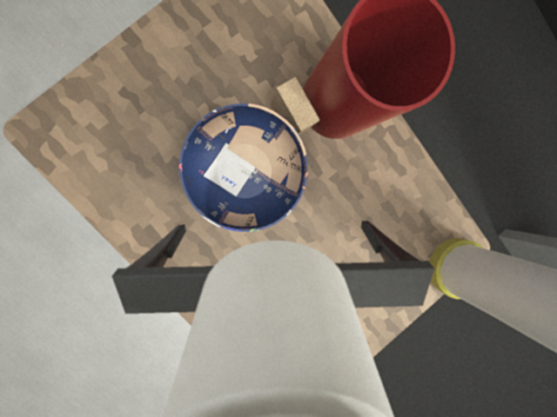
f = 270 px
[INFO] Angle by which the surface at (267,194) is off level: 37 deg
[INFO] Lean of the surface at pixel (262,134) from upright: 44 deg
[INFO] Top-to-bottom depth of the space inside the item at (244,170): 6 centimetres
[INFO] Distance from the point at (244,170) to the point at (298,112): 11 centimetres
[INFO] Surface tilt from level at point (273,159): 36 deg
